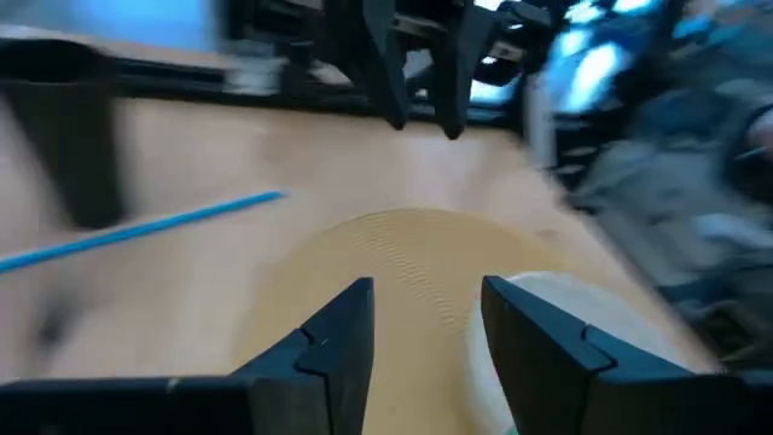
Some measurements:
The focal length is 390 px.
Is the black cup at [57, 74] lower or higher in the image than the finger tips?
higher

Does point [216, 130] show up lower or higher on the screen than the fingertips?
higher

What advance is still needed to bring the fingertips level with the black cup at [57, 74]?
20.7 centimetres

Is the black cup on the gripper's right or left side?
left

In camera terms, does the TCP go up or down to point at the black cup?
up

